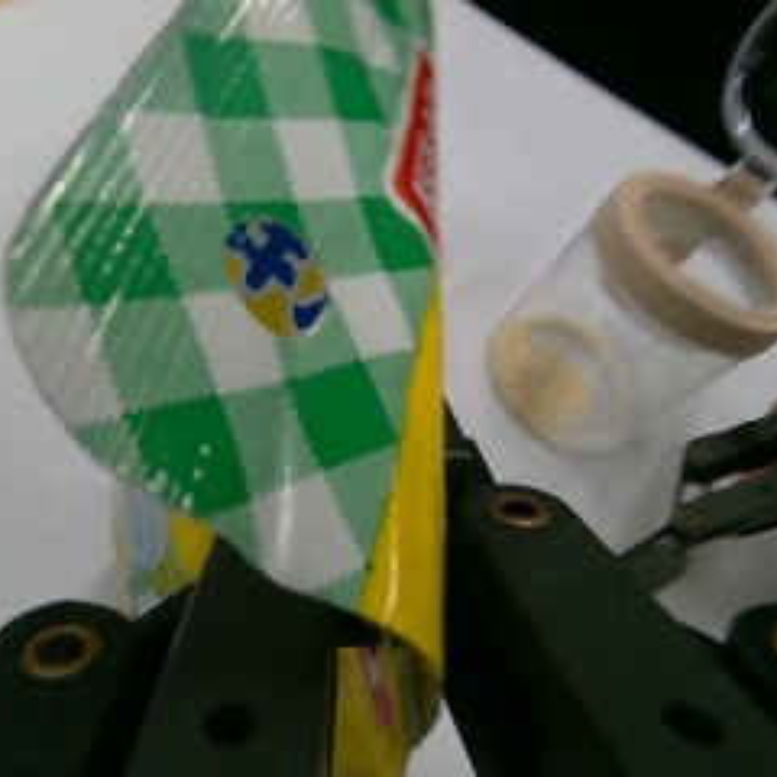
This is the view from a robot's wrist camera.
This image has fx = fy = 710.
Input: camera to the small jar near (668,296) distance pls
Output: 9.4in
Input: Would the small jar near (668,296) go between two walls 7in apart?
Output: Yes
